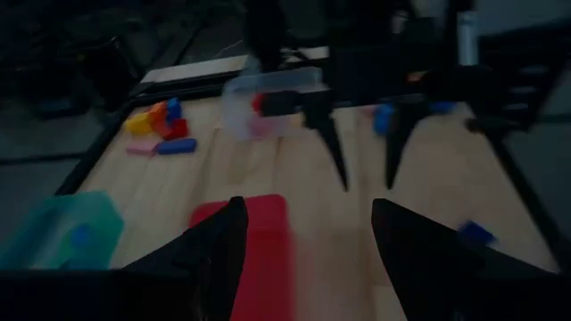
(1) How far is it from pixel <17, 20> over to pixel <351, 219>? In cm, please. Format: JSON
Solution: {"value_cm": 396.8}
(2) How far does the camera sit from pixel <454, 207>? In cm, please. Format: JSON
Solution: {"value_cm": 37.8}
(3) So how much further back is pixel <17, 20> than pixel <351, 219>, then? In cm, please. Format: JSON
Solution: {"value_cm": 243.8}
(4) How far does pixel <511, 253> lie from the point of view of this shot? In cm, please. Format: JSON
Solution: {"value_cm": 32.6}
